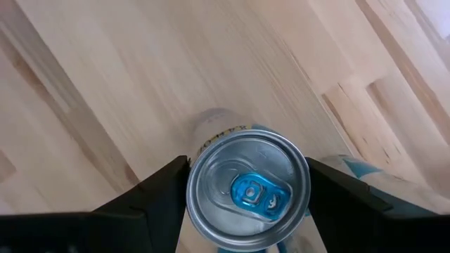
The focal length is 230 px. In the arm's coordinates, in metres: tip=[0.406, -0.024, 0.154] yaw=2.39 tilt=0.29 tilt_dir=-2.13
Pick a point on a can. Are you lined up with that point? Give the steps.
Can: at (249, 190)
Going straight down, the gripper lands at: (251, 165)
Offset right in the picture ≈ -0.001 m
Offset up in the picture ≈ -0.005 m
Picture right, in the arm's axes = (cos(yaw), sin(yaw)) = (cos(2.39), sin(2.39)) = (-0.731, 0.683)
Picture up, in the arm's axes = (-sin(yaw), cos(yaw)) = (-0.683, -0.731)
Move = offset right × picture right + offset up × picture up = -0.001 × (-0.731, 0.683) + (-0.005) × (-0.683, -0.731) = (0.004, 0.003) m
Target = tip + move = (0.406, -0.024) + (0.004, 0.003) = (0.410, -0.021) m
Distance to move = √(0.004² + 0.003²) = 0.005 m
Lined up (within 0.02 m)? 0.005 < 0.02, so yes
